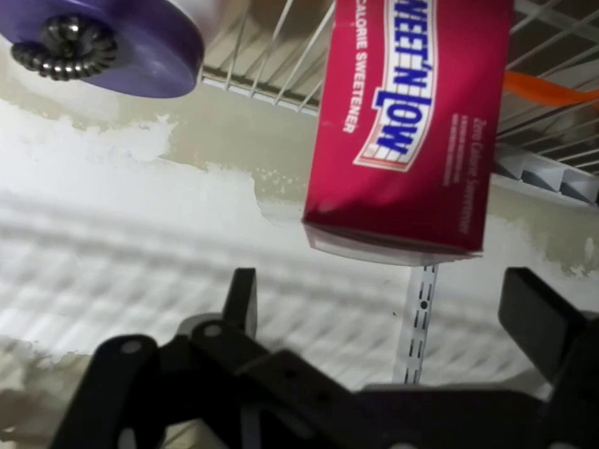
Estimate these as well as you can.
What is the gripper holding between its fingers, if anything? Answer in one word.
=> Nothing
How far back from the lens is the surface at (x=37, y=234)?
=> 42.2 centimetres
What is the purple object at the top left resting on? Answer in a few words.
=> A white wire shelf
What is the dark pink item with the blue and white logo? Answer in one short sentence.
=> It is a box of Sweet'N Low zero calorie sweetener.
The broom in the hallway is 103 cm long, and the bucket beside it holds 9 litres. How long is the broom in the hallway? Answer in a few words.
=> 103 cm
